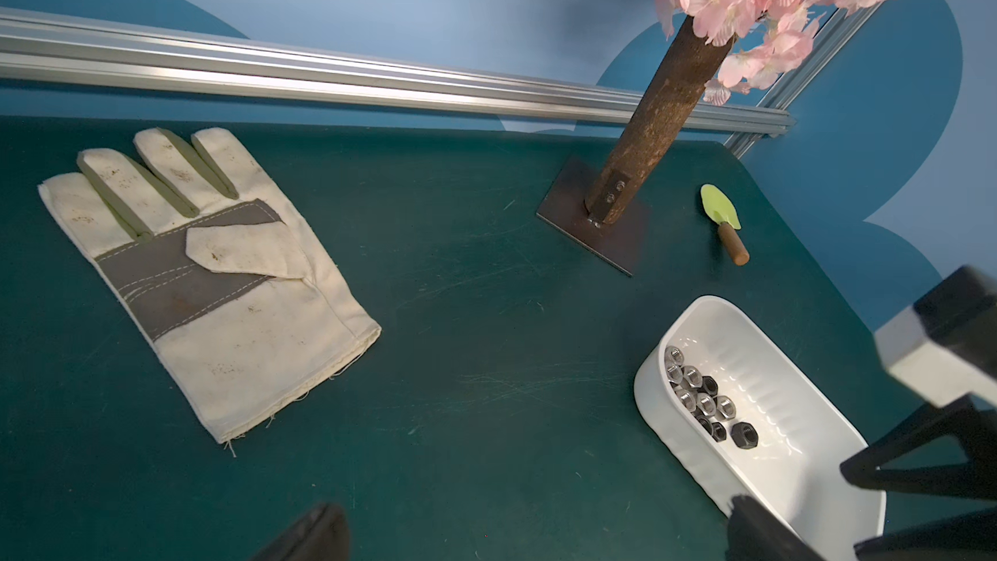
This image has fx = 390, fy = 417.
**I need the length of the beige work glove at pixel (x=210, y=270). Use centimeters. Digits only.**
22.0

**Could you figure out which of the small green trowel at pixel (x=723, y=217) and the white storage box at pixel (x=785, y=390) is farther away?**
small green trowel

